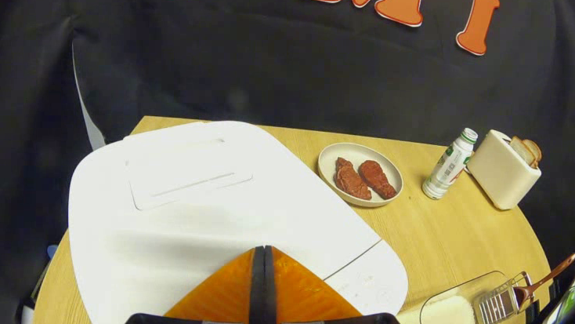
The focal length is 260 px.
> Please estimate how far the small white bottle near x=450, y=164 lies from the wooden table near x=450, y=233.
16.2 cm
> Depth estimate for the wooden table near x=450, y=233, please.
41.2 cm
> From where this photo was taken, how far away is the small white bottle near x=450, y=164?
45.3 cm
